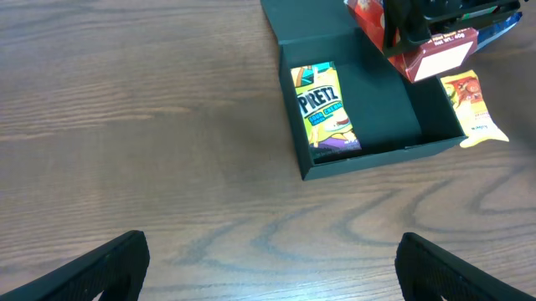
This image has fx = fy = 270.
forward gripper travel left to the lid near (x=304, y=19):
384mm
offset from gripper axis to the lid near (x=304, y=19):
Right: 51mm; up: 70mm
